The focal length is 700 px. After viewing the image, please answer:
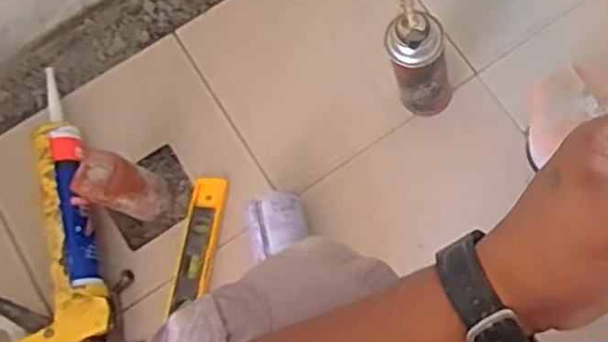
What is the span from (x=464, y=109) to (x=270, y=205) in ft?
0.905

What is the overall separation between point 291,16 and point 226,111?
15.7 cm

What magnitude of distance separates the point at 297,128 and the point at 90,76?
0.326 metres

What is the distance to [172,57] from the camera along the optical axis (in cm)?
102.6

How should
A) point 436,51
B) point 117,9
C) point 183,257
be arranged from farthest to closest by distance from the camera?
point 117,9 → point 183,257 → point 436,51

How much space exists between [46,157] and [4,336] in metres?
0.220

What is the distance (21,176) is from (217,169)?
0.268m

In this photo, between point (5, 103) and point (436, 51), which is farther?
point (5, 103)

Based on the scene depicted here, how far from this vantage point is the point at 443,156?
0.893m

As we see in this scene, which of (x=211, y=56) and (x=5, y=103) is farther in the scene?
(x=5, y=103)

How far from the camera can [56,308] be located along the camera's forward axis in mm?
889

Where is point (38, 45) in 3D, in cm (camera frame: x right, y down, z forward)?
(-35.1, -17.5, 106.6)

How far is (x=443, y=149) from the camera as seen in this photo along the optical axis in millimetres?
895

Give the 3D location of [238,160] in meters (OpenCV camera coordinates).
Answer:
(-0.079, -0.014, 0.953)

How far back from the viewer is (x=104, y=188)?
0.859 metres

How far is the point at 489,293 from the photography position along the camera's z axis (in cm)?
31.1

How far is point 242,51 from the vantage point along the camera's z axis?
3.282 ft

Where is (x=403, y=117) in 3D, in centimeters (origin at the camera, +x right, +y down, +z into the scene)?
(13.2, -7.1, 91.5)

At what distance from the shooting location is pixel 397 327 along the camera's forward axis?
0.323 meters

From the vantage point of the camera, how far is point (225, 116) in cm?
97.7

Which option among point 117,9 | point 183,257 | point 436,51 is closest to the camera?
point 436,51

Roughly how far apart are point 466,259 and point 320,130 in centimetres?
62.3

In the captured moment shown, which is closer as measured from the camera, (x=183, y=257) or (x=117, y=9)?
(x=183, y=257)
